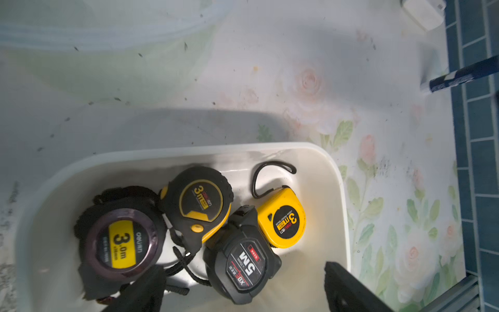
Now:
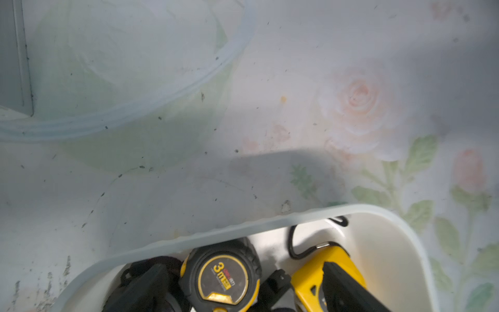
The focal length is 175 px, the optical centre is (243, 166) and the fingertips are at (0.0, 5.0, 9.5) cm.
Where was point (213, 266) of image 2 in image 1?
[194, 188]
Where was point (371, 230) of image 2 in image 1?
[310, 170]
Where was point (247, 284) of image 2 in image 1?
[222, 205]
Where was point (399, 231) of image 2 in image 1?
[328, 165]
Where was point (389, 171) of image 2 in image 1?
[323, 141]
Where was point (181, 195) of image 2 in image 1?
[158, 133]
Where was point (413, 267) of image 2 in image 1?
[334, 193]
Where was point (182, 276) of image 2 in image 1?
[164, 197]
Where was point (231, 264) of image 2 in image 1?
[209, 187]
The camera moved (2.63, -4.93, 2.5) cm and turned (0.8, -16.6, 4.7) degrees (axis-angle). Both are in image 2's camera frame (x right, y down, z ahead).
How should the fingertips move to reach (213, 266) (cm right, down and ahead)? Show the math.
Same point in image 1: (194, 188)
Lens distortion: small, but non-square pixels can throw off triangulation
Estimated depth ≈ 13.2 cm
Right of the camera ≈ -2.3 cm
Down from the camera ≈ 7.0 cm
From the fingertips = (right, down, depth) − fingertips = (-2.3, 7.0, 13.2) − (0.0, 5.0, 9.5) = (-2.3, 2.0, 3.7) cm
If I closed now, would that point be between the fingertips? no
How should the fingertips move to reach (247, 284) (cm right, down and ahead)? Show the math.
Same point in image 1: (222, 205)
Lens distortion: small
Corrected for the turn = (222, 205) rotated by (-0.8, 16.6, -4.7) degrees = (276, 207)
Shift in y = 207 − 284 = -77 px
Pixels from centre = 207 − 166 = 41 px
Depth = (focal length × move down − pixels from centre × move ahead) / shift = (175 × (-4.93) − 41 × 2.5) / (-77) = (-862.75 − 102.5) / (-77) = -965.25 / (-77) = 12.5 cm
Right of the camera ≈ 0.3 cm
Down from the camera ≈ 7.9 cm
From the fingertips = (right, down, depth) − fingertips = (0.3, 7.9, 12.5) − (0.0, 5.0, 9.5) = (0.3, 2.9, 3.0) cm
If I closed now, would that point be between the fingertips? no
